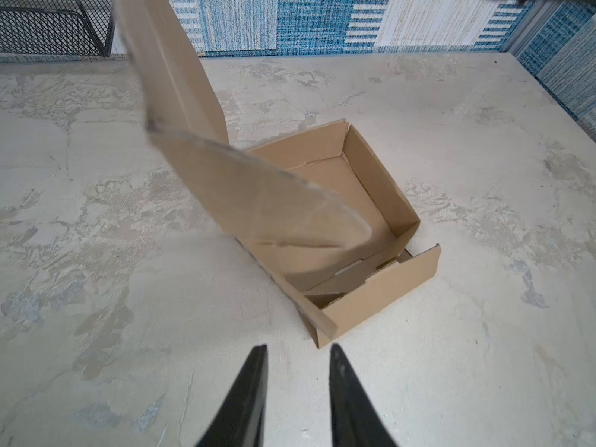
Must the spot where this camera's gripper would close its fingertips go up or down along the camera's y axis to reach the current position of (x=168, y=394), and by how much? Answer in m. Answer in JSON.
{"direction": "down", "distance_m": 0.091}

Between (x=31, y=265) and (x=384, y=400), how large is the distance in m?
0.369

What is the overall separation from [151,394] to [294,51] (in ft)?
1.780

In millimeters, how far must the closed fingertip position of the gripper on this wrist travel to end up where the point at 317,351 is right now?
171

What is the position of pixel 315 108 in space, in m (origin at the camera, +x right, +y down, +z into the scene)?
(0.028, -0.174, 0.401)

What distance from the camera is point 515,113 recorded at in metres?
0.467

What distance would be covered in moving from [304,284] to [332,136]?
0.183 m

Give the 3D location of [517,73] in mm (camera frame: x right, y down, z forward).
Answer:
(469, -298, 528)

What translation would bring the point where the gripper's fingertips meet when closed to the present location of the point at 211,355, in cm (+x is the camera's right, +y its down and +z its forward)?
(-8.0, 6.8, 14.2)

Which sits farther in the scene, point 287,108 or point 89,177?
point 287,108

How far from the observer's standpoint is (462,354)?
0.268 metres

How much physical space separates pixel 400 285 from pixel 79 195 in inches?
14.62

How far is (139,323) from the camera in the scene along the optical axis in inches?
9.51

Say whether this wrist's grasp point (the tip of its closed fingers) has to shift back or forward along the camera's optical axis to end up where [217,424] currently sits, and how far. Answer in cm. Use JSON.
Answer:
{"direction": "back", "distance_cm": 3.4}

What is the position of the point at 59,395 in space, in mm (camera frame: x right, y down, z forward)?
(-200, 135, 212)

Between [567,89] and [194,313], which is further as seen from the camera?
[567,89]

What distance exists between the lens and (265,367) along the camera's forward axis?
0.087 meters

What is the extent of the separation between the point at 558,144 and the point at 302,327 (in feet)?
1.781

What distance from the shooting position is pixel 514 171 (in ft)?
1.308

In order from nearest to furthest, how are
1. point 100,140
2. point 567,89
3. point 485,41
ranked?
point 100,140, point 567,89, point 485,41

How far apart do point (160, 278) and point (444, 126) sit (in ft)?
1.553

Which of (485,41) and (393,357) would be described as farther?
(485,41)

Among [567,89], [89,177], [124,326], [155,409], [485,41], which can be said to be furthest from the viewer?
[485,41]

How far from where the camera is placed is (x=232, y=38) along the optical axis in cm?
44.0

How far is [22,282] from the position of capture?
0.798 feet

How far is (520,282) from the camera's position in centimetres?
31.4

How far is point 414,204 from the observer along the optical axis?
1.130 feet
